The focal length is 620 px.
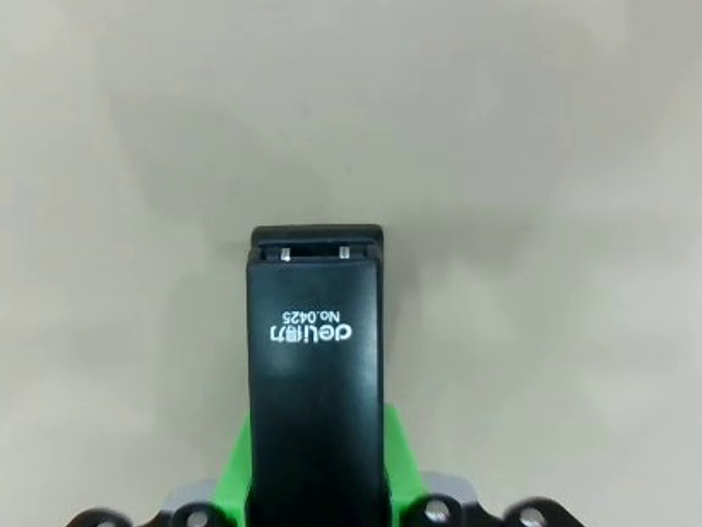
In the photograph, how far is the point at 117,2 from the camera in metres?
0.16

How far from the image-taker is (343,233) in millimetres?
125

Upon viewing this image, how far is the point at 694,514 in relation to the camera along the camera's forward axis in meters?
0.18

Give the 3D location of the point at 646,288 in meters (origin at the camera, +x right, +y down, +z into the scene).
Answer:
(0.085, 0.007, 0.165)

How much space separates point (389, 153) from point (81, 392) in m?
0.13

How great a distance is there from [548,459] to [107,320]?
0.487ft

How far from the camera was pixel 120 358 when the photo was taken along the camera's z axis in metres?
0.19

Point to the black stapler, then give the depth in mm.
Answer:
[312,414], 115 mm

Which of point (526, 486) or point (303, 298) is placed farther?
point (526, 486)

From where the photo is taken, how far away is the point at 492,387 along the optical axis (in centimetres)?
17.9

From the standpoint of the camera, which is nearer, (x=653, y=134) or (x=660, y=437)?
(x=653, y=134)

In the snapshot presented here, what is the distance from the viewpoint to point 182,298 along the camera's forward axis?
0.18 metres

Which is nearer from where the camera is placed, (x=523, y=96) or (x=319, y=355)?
(x=319, y=355)

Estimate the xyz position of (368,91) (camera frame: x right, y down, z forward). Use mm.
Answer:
(5, -46, 161)

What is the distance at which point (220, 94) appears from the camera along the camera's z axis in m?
0.17

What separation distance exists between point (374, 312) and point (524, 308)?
71mm

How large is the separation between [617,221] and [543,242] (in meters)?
0.02

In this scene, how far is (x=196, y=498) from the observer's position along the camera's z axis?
0.374 ft
